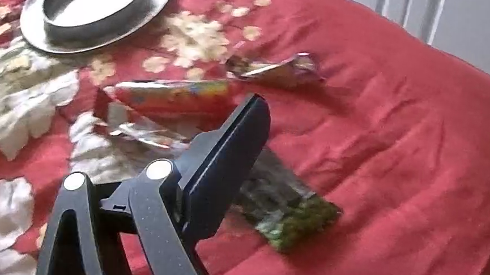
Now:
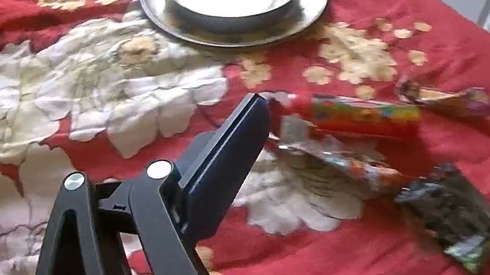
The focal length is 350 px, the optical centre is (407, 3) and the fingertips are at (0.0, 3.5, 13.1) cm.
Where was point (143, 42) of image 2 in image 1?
[20, 61]
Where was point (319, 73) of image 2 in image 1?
[156, 62]
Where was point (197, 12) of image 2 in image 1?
[58, 25]
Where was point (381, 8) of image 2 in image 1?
out of view
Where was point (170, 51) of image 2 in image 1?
[39, 64]
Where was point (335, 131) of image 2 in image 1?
[151, 113]
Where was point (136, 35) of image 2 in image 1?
[17, 56]
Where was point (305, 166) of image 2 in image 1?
[136, 149]
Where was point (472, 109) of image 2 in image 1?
[297, 77]
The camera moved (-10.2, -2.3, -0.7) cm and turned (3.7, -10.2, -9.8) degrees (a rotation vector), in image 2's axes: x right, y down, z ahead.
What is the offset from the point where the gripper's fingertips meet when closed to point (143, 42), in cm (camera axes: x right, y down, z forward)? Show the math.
Same point in image 1: (20, 61)
Lens distortion: too large to triangulate
Estimated depth ≈ 21.3 cm
Right of the camera ≈ -20.5 cm
Down from the camera ≈ 3.1 cm
Offset = (right, down, depth) - fingertips = (-20.5, 3.1, 21.3) - (0.0, 3.5, 13.1) = (-20.5, -0.4, 8.2) cm
Between the fingers? no
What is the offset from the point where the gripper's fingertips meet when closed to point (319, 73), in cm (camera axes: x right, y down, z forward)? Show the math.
Same point in image 1: (156, 62)
Lens distortion: too large to triangulate
Estimated depth ≈ 27.3 cm
Right of the camera ≈ -7.1 cm
Down from the camera ≈ 5.7 cm
Offset = (right, down, depth) - fingertips = (-7.1, 5.7, 27.3) - (0.0, 3.5, 13.1) = (-7.1, 2.2, 14.2) cm
Between the fingers? no
